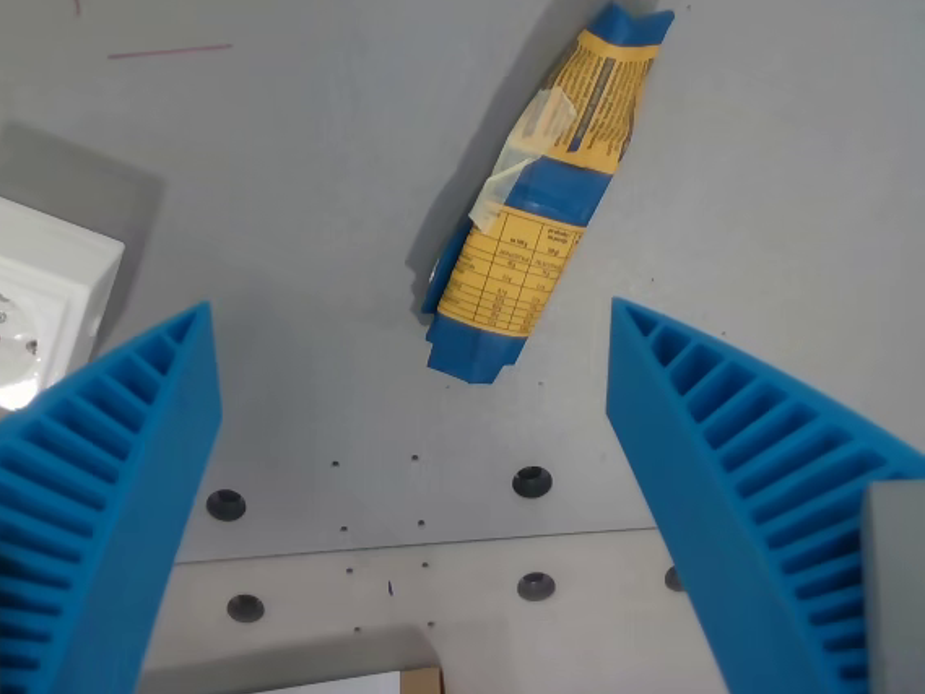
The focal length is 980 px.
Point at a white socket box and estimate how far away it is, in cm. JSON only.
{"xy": [0, 298], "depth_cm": 36.6}
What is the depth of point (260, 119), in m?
0.37
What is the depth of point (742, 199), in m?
0.39
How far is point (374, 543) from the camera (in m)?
0.46
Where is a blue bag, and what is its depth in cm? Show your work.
Position in the image: (548, 194)
Edges: (445, 373), (633, 15)
Apparent size = sqrt((633 - 445)**2 + (373 - 15)**2) = 404 px
Real size ~ 14.7 cm
Depth = focal length * real size / apparent size = 980 * 14.7 / 404 = 35.7 cm
